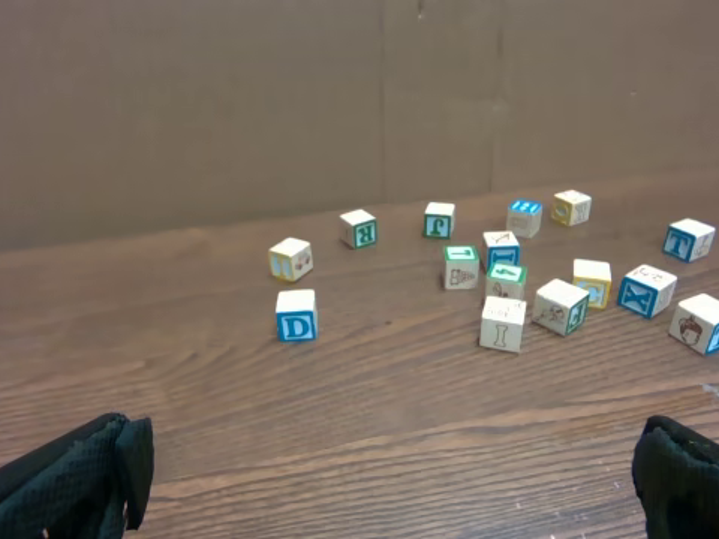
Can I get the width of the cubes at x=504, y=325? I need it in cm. 3.0 centimeters
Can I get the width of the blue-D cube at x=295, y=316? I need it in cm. 3.2 centimeters
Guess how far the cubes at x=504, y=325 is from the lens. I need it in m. 0.363 meters
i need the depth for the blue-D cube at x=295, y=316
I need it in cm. 38.7 centimeters
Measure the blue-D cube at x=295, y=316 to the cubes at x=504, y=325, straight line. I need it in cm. 16.1 centimeters
